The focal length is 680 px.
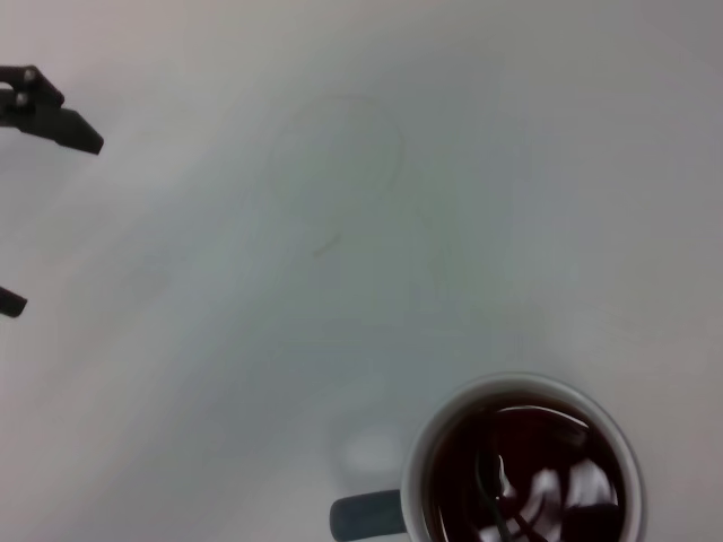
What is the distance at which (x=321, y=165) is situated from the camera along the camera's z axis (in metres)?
0.40

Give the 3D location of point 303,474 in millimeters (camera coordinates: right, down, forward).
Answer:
(-32, 100, 338)

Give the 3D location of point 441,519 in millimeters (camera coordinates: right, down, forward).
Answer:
(26, 88, 245)

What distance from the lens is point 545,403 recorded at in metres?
0.24

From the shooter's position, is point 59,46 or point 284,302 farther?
point 59,46

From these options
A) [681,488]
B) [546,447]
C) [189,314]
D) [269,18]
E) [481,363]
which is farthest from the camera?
[269,18]

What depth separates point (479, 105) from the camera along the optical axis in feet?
1.25

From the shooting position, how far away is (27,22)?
50.1cm

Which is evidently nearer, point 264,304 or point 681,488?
point 681,488

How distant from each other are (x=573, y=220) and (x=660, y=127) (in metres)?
0.07

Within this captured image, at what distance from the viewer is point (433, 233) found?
0.36 metres

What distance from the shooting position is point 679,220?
0.33m

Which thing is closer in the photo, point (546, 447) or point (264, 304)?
point (546, 447)

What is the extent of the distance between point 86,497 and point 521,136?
299mm

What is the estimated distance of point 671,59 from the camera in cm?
35.9

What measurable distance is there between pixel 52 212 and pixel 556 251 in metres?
0.31

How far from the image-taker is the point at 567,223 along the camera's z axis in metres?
0.34

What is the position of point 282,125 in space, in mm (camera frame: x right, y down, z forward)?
(-52, -88, 411)

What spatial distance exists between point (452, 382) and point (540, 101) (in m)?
0.16

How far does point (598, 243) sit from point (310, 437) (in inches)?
6.77

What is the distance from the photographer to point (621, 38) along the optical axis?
14.59 inches

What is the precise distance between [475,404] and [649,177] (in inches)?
6.59

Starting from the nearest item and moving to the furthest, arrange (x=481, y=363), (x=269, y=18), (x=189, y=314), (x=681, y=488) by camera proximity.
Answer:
(x=681, y=488)
(x=481, y=363)
(x=189, y=314)
(x=269, y=18)
